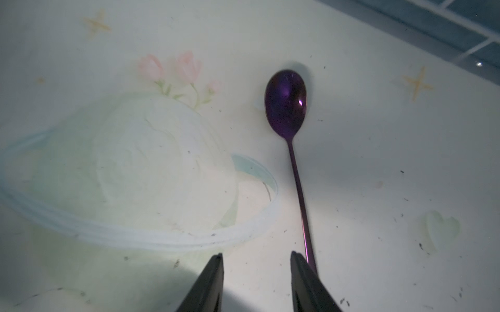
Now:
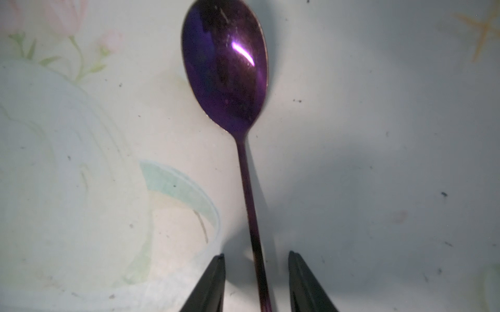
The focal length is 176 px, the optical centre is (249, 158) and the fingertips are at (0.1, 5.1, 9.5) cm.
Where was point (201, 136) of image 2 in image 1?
[266, 139]
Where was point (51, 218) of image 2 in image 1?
[176, 187]
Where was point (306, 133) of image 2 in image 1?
[325, 137]
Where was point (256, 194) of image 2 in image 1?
[299, 171]
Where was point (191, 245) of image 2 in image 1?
[261, 202]
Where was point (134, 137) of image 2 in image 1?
[227, 140]
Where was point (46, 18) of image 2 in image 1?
[177, 73]
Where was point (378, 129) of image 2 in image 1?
[364, 136]
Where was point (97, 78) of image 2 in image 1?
[206, 107]
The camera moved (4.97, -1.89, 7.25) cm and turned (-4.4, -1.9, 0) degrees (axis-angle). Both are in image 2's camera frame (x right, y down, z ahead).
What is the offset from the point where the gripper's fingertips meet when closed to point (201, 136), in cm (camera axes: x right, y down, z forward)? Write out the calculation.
Match in image 1: (266, 139)
Lens distortion: small
Corrected for the turn = (266, 139) rotated by (4.4, 1.9, 0) degrees = (272, 125)
Shift in x = 272 - 201 = 71 px
Pixels from centre = 272 - 249 = 23 px
Depth = (focal length * move right - pixels from centre * move ahead) / shift = (176 * 4.97 - 23 * 7.25) / 71 = (874.72 - 166.75) / 71 = 707.97 / 71 = 10.0 cm
Right of the camera = (x - centre x) * depth / focal length = (201 - 249) * 10.0 / 176 = -2.7 cm
Down from the camera = (y - centre y) * depth / focal length = (136 - 158) * 10.0 / 176 = -1.2 cm
Offset = (right, down, depth) - fingertips = (-2.7, -1.2, 10.0) - (0.1, 5.1, 9.5) = (-2.8, -6.3, 0.5) cm
Between the fingers? no
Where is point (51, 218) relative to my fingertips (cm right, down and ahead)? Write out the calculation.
Match in image 1: (176, 187)
Lens distortion: small
Corrected for the turn = (176, 187) rotated by (4.4, 1.9, 0) degrees = (183, 173)
Shift in x = 183 - 51 = 132 px
Pixels from centre = 183 - 249 = -66 px
Depth = (focal length * move right - pixels from centre * move ahead) / shift = (176 * 4.97 - (-66) * 7.25) / 132 = (874.72 - (-478.5)) / 132 = 1353.22 / 132 = 10.3 cm
Right of the camera ~ -11.7 cm
Down from the camera ~ 3.2 cm
Offset = (right, down, depth) - fingertips = (-11.7, 3.2, 10.3) - (0.1, 5.1, 9.5) = (-11.8, -1.9, 0.8) cm
Between the fingers? no
